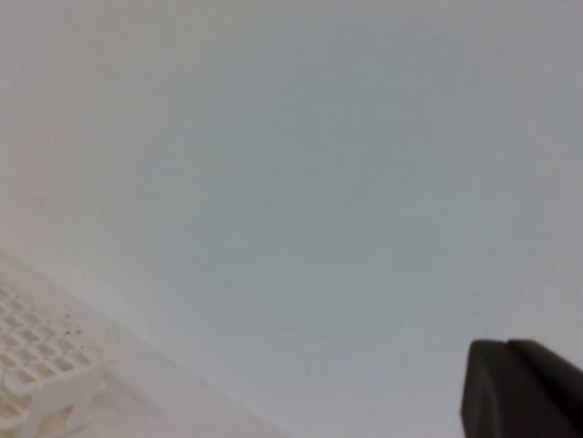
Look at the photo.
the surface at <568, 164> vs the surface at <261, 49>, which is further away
The surface at <261, 49>

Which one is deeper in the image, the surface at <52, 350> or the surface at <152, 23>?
The surface at <152, 23>

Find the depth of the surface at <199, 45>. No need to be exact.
21 inches

